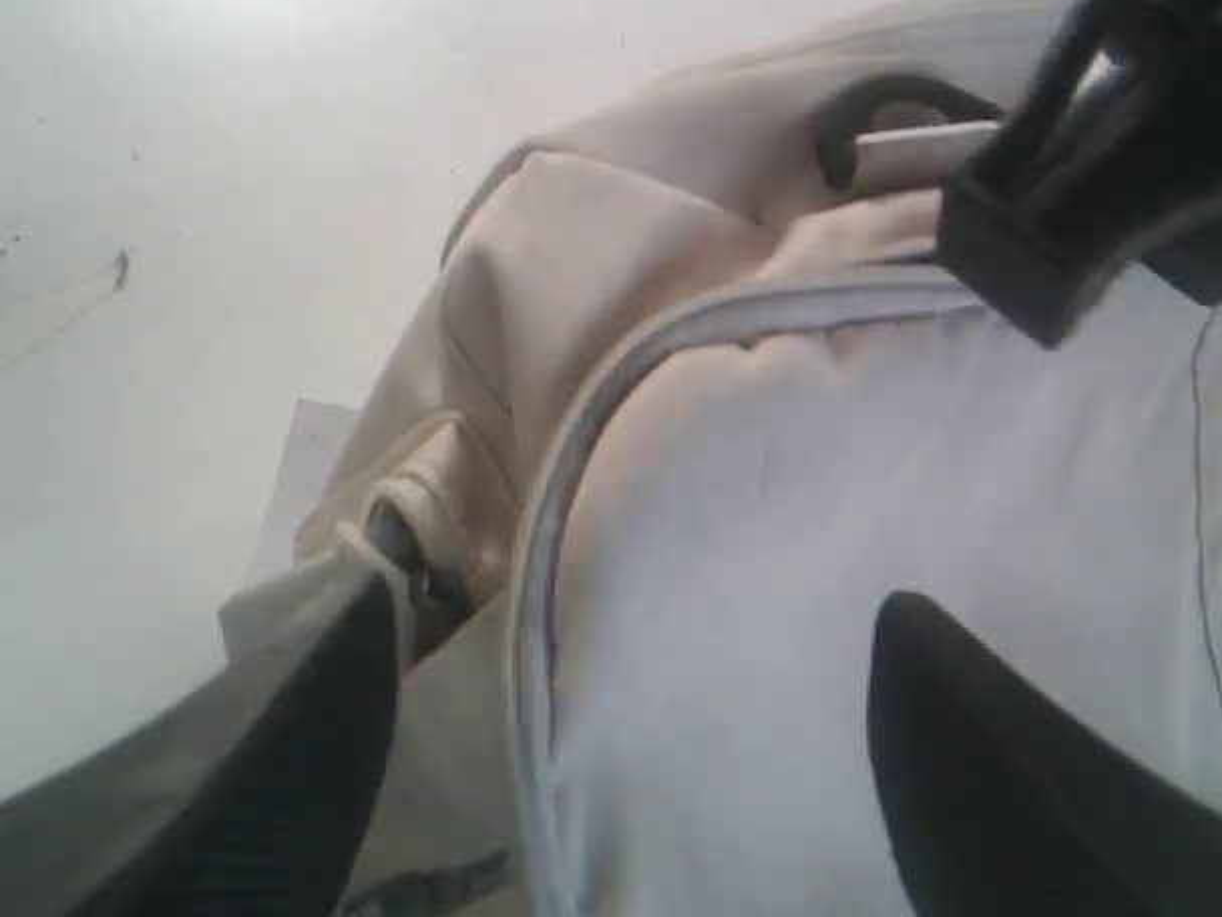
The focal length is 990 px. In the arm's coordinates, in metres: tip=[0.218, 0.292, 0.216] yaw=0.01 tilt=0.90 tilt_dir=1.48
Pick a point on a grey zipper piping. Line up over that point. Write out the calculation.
Grey zipper piping: at (539, 535)
Spot straight below the gripper: (591, 734)
Error right in the picture ≈ -0.012 m
Error up in the picture ≈ 0.026 m
Picture right, in the arm's axes = (cos(yaw), sin(yaw)) = (cos(0.01), sin(0.01)) = (1.000, 0.010)
Picture up, in the arm's axes = (-sin(yaw), cos(yaw)) = (-0.010, 1.000)
Move = error right × picture right + error up × picture up = -0.012 × (1.000, 0.010) + 0.026 × (-0.010, 1.000) = (-0.012, 0.026) m
New position = tip + move = (0.218, 0.292) + (-0.012, 0.026) = (0.206, 0.318) m
Distance to move = √((-0.012)² + 0.026²) = 0.029 m
Lined up already (within 0.02 m)? 0.029 ≥ 0.02, so no
